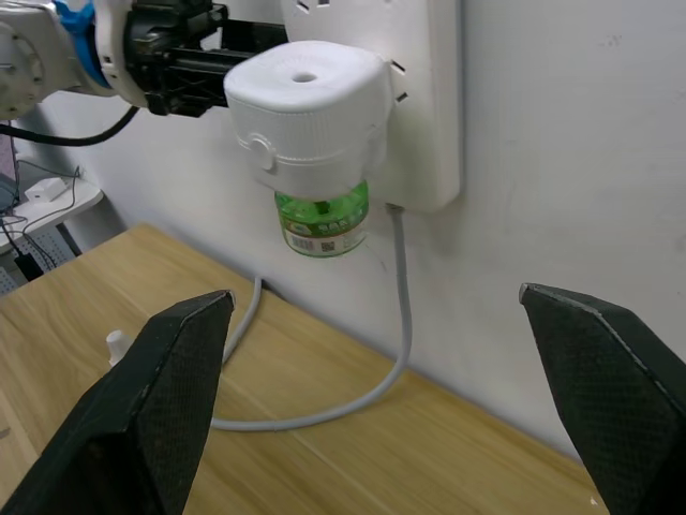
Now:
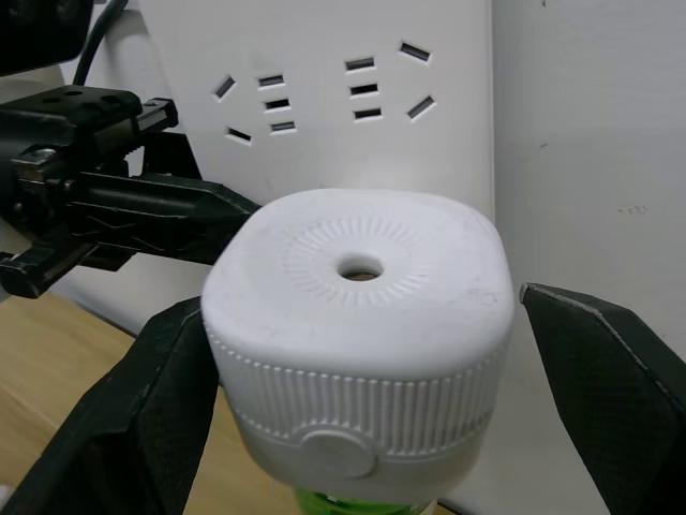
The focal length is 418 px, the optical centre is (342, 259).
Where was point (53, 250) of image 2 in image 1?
[163, 87]
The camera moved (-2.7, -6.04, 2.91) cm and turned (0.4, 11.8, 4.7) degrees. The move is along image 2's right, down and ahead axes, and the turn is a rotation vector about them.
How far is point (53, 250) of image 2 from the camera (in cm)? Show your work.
In image 1: (163, 87)
Lens distortion: small
Without the rotation = (163, 87) rotated by (-0.4, -11.8, -4.7) degrees = (34, 90)
Shift in y = 90 − 250 = -160 px
Pixels from centre = 90 − 259 = -169 px
Depth = (focal length × move down − pixels from centre × move ahead) ÷ shift = (418 × (-6.04) − (-169) × 2.91) ÷ (-160) = (-2524.72 − (-491.79)) ÷ (-160) = -2032.93 ÷ (-160) = 12.7 cm
